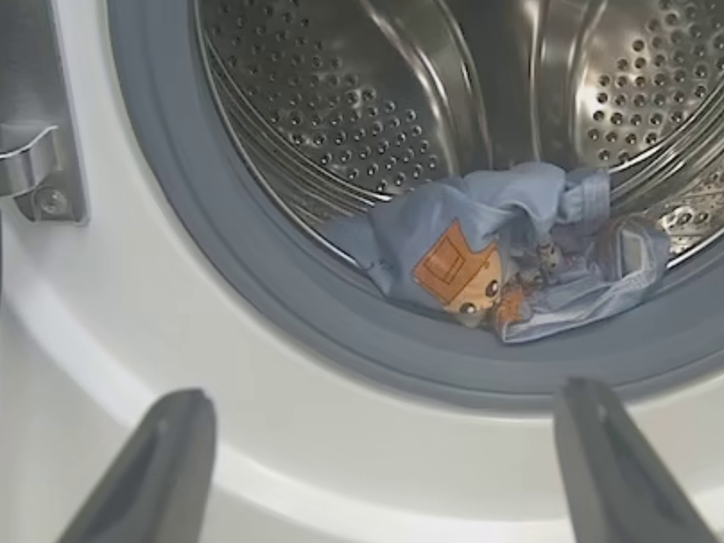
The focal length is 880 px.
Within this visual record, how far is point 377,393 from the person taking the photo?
0.408 metres

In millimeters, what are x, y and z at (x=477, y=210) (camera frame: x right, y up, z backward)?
(54, 29, -419)

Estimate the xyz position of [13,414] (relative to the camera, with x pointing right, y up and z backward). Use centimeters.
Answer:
(-15.9, -6.6, -40.6)

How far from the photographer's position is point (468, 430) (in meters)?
0.410

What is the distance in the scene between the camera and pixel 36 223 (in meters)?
0.378

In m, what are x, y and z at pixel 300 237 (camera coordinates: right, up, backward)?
(-0.029, 0.015, -0.409)

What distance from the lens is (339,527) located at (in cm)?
42.7

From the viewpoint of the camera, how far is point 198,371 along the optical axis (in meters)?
0.411

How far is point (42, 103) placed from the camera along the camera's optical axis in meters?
0.350

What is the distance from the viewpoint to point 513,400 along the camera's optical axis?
398mm

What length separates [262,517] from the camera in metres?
0.427

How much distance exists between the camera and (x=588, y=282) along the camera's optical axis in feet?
1.351
